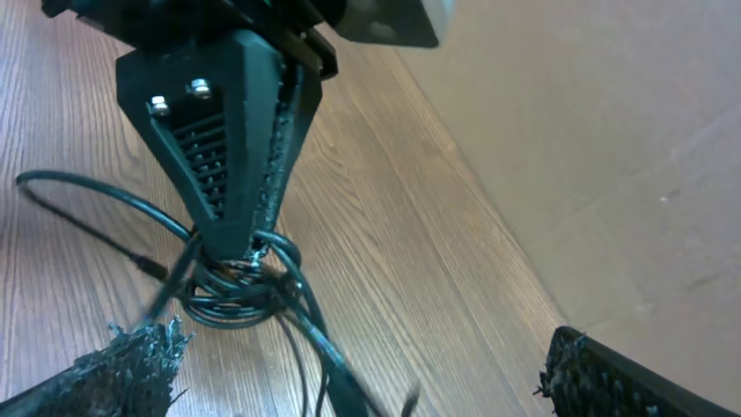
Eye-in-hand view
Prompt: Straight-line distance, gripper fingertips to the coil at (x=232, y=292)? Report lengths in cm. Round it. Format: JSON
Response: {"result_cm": 7}

